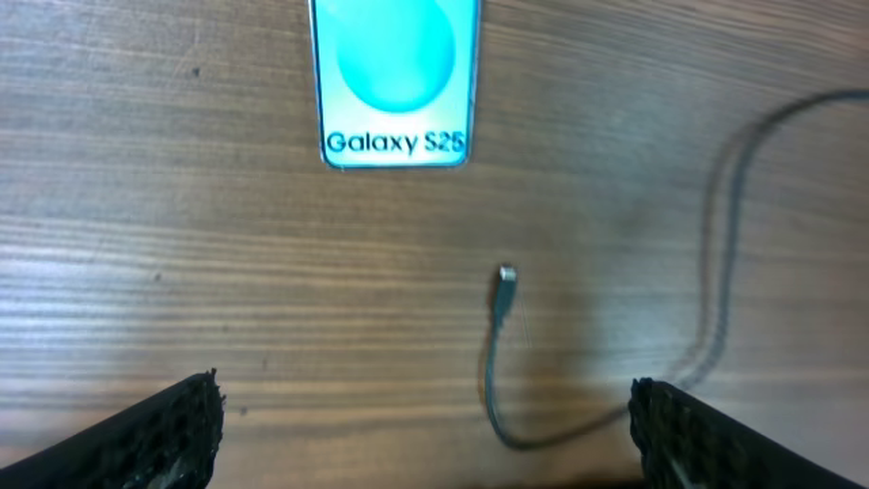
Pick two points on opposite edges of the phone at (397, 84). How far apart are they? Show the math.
True span ≈ 6.9 cm
Endpoints: (317, 84), (474, 84)
Span in pixels = 474 − 317 = 157 px
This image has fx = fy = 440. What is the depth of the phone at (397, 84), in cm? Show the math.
Depth = focal length × true span ÷ span in pixels = 440 × 6.9 ÷ 157 = 19.3 cm
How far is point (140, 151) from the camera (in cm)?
19.2
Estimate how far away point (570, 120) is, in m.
0.226
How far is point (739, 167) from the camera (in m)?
0.261
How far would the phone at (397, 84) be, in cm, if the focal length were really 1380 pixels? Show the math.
Depth = focal length × true span ÷ span in pixels = 1380 × 6.9 ÷ 157 = 60.6 cm
